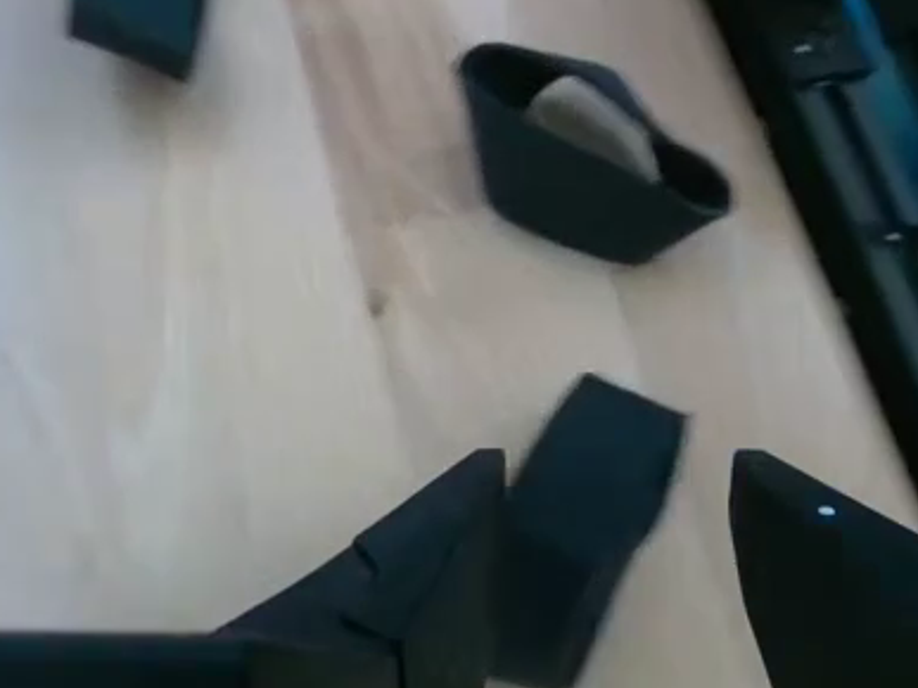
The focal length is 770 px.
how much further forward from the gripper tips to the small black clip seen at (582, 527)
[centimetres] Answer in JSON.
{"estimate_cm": 1.0}
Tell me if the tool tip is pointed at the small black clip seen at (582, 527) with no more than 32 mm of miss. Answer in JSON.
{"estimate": true}
